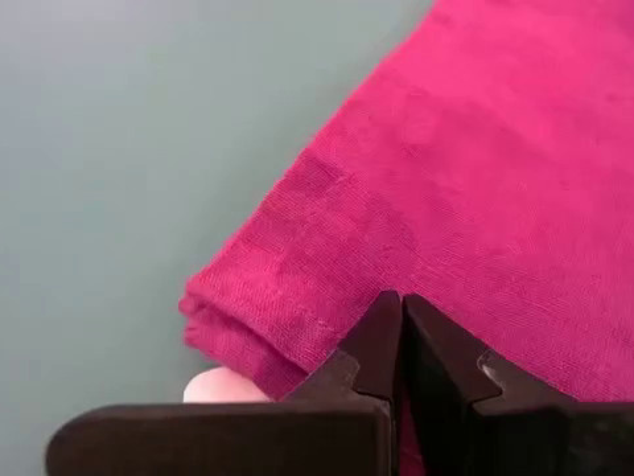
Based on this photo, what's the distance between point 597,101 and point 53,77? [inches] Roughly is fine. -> 7 inches
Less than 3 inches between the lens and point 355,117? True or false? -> false
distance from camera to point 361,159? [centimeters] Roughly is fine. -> 13 centimeters
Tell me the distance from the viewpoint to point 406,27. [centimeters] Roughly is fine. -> 15 centimeters
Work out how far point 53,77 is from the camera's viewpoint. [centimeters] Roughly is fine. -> 14 centimeters
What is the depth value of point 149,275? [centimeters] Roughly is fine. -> 11 centimeters
